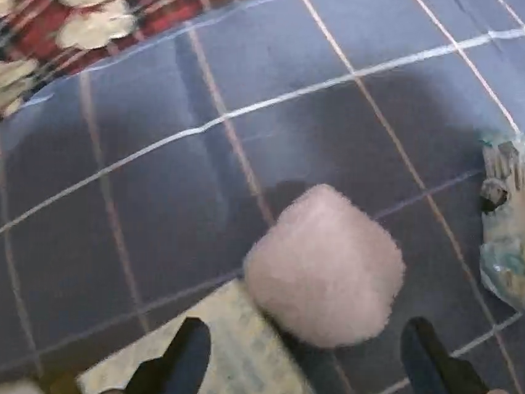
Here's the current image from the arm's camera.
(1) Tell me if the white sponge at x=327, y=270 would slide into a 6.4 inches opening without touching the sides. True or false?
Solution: true
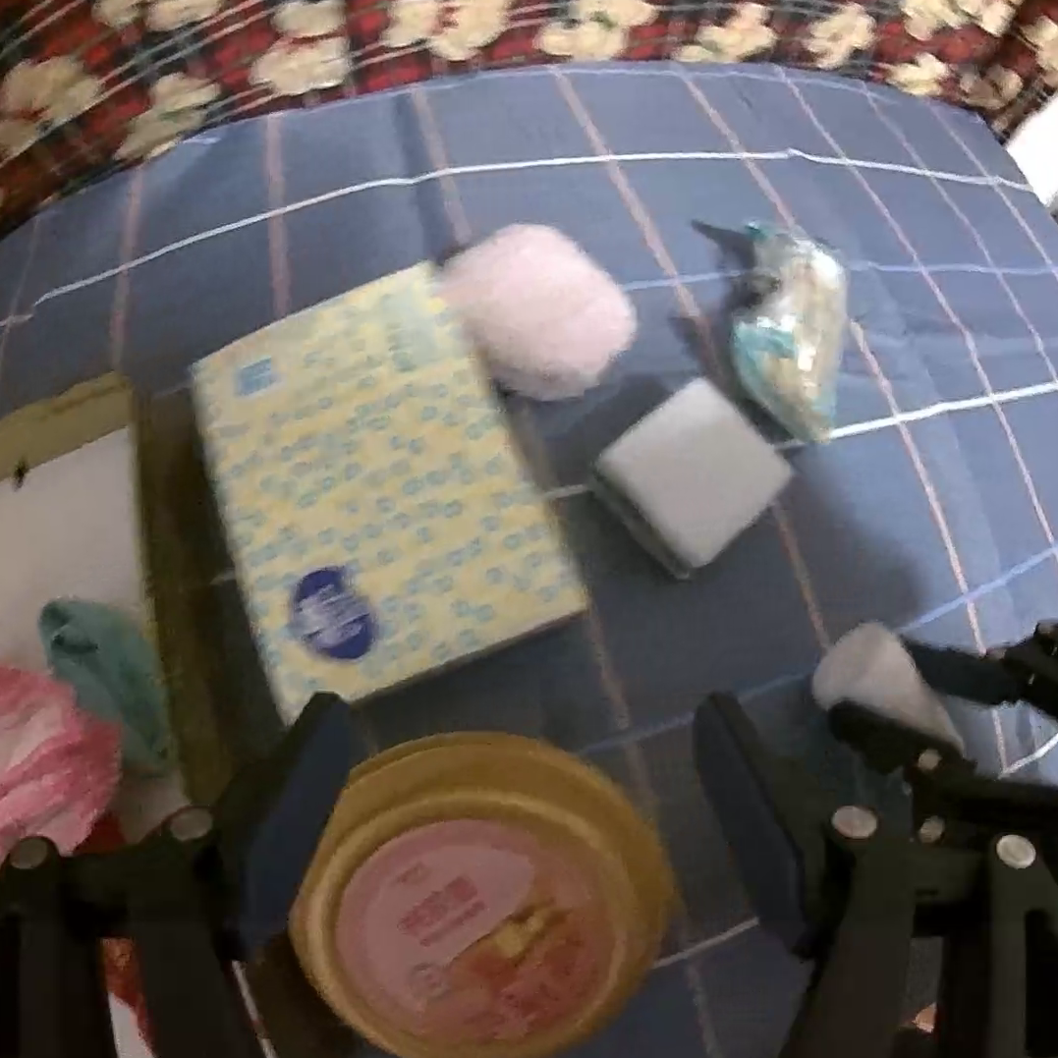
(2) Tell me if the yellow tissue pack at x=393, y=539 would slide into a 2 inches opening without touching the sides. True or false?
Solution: false
